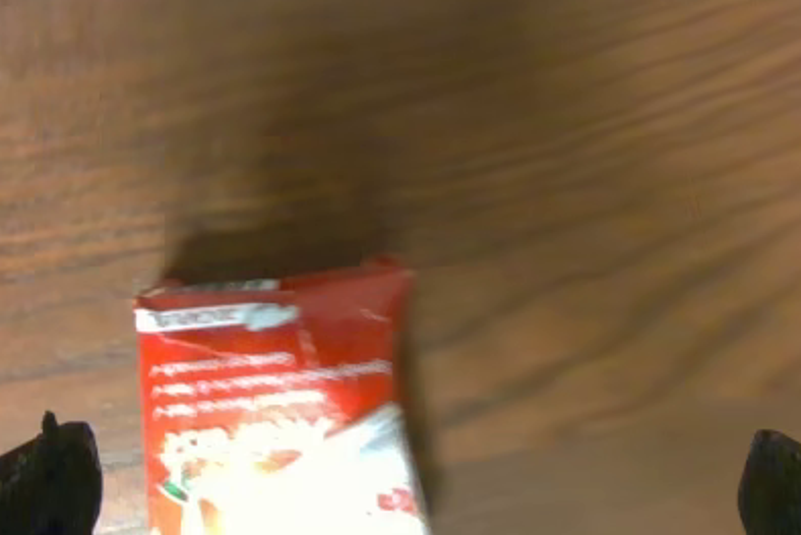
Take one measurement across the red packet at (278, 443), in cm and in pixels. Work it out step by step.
Actual size ~ 6.1 cm
Opposite edges: (146, 455), (403, 432)
Size in the image = sqrt((403 - 146)**2 + (455 - 432)**2) = 258 px
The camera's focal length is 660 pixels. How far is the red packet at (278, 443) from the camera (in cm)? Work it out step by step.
Distance = focal length * actual size / size in the image = 660 * 6.1 / 258 = 15.6 cm
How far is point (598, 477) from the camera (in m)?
0.208
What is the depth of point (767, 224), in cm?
22.5
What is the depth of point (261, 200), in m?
0.197
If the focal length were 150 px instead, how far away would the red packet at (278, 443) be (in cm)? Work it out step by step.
Distance = focal length * actual size / size in the image = 150 * 6.1 / 258 = 3.5 cm
